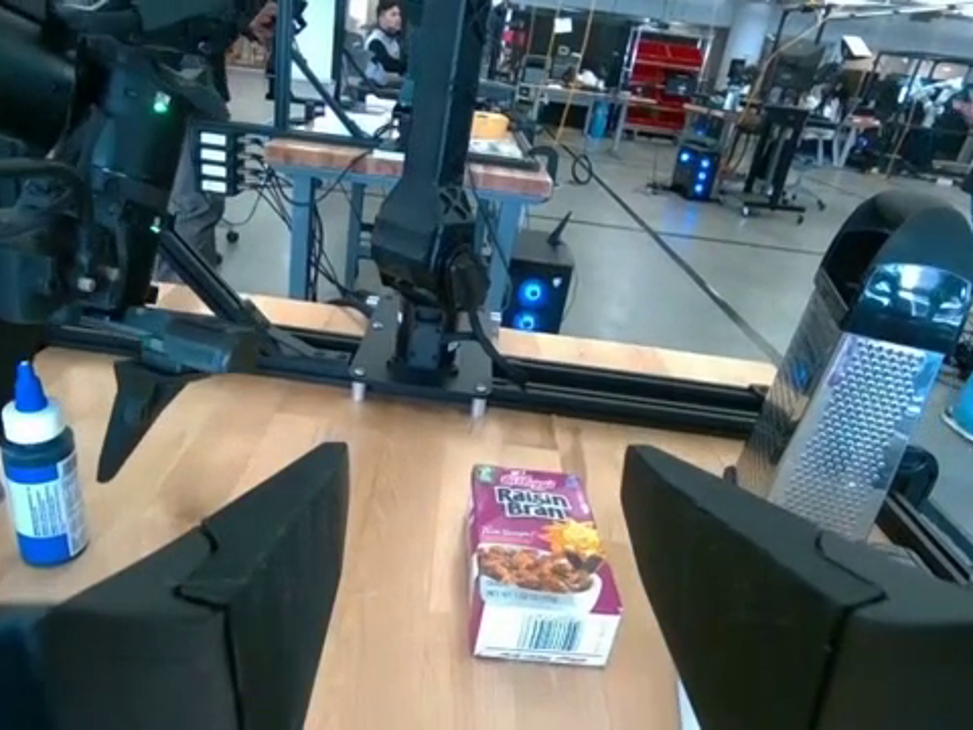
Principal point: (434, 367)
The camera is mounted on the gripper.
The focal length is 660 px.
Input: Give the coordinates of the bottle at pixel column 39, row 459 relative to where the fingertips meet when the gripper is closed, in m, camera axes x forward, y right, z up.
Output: (0.231, -0.214, -0.033)
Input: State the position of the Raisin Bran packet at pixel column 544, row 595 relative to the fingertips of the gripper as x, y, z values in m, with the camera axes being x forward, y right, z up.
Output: (0.230, 0.048, -0.102)
